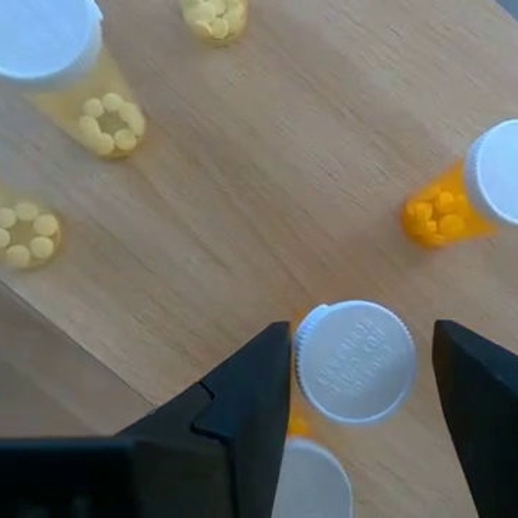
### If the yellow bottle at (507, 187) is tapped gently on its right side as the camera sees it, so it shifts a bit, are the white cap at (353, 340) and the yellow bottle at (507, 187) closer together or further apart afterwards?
closer together

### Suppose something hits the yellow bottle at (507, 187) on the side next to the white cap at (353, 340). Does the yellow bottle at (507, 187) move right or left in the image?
right

